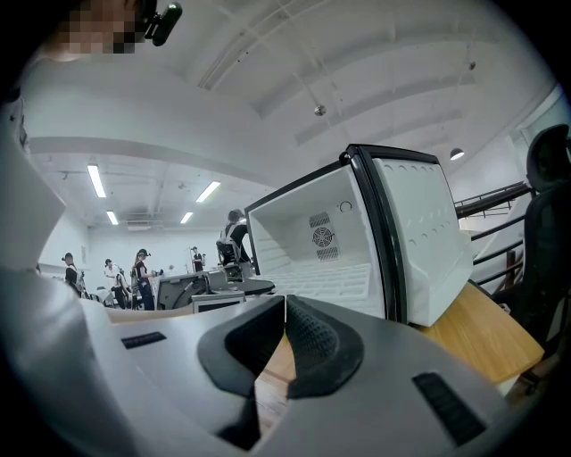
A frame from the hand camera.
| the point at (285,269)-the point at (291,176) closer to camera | The point at (285,269) |
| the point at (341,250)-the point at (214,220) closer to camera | The point at (341,250) |
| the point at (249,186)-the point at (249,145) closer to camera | The point at (249,145) |
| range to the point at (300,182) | 1.2 ft |
